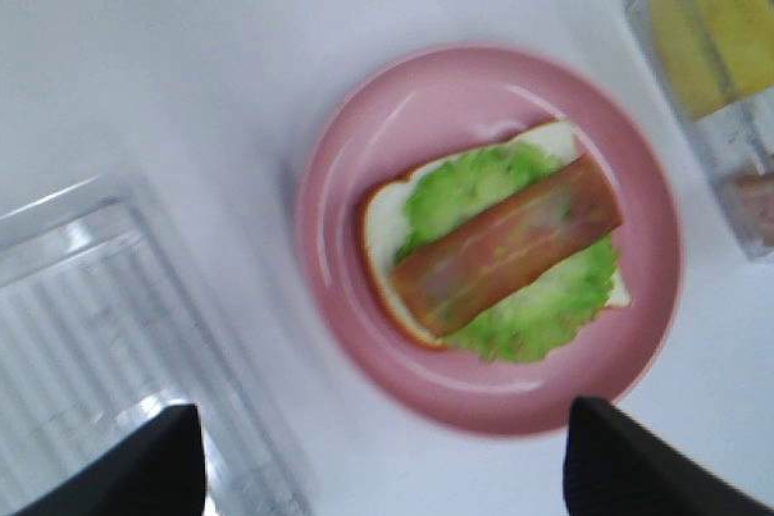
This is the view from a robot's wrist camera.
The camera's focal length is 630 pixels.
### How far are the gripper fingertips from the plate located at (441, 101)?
About 0.259m straight-line.

